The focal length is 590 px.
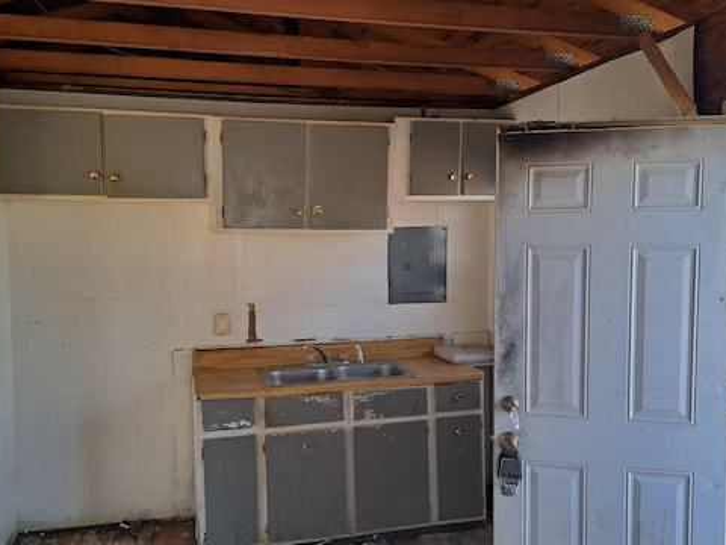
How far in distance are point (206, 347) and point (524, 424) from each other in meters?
2.00

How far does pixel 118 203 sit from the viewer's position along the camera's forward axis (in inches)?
129

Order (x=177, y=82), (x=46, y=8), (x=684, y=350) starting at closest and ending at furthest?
1. (x=684, y=350)
2. (x=46, y=8)
3. (x=177, y=82)

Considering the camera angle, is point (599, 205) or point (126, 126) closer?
point (599, 205)

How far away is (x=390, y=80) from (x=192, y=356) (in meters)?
1.90

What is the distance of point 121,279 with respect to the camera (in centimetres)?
330

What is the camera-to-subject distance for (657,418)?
199 centimetres

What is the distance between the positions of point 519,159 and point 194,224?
2020 millimetres

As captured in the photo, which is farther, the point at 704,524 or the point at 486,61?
the point at 486,61

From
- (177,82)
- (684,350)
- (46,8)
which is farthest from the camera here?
(177,82)

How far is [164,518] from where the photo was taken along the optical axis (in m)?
3.40

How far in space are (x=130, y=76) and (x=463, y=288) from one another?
2.32 metres

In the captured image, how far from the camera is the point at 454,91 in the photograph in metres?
3.16

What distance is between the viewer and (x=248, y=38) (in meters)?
2.43

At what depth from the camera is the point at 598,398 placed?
2.04 meters

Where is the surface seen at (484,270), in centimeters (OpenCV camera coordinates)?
(80, -1, 388)

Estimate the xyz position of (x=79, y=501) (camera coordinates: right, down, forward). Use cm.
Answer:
(-161, 130, 329)

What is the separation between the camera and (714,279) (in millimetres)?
1923

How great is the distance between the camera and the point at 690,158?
6.33 ft

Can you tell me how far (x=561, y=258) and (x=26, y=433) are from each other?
9.74ft

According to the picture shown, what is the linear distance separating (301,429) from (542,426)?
1373 millimetres

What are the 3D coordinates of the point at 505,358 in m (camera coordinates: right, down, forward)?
(0.51, 0.31, 2.12)
